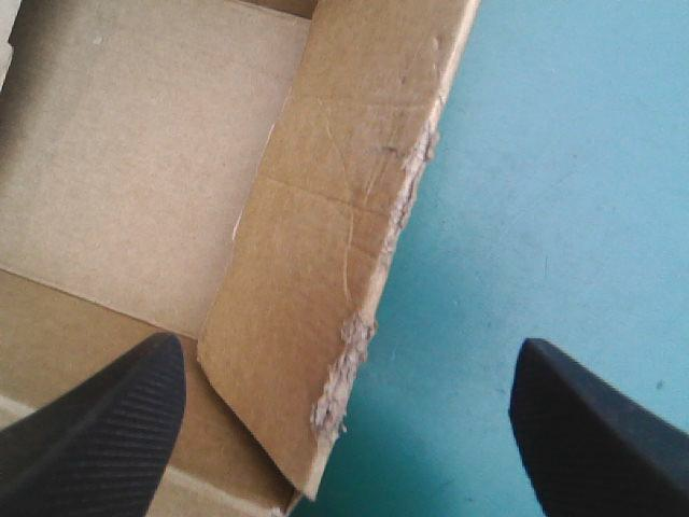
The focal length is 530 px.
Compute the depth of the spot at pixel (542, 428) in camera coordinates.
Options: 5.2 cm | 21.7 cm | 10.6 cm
10.6 cm
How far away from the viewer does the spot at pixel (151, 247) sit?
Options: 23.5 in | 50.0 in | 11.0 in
11.0 in
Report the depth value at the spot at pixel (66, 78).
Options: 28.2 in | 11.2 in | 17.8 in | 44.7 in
11.2 in
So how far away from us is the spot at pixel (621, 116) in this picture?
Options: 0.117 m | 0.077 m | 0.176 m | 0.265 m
0.265 m
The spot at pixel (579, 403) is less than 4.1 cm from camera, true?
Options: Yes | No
No
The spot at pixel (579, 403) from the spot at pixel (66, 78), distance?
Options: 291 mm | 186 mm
291 mm
